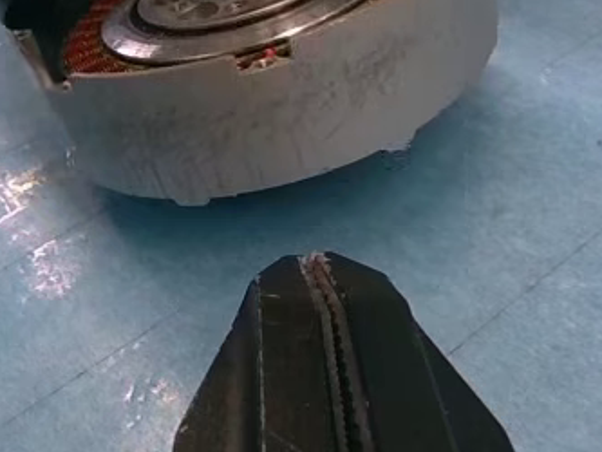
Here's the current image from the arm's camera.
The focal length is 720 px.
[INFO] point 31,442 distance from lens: 118 millimeters
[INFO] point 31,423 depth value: 121 millimeters
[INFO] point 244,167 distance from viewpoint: 127 millimeters
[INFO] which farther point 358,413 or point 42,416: point 42,416
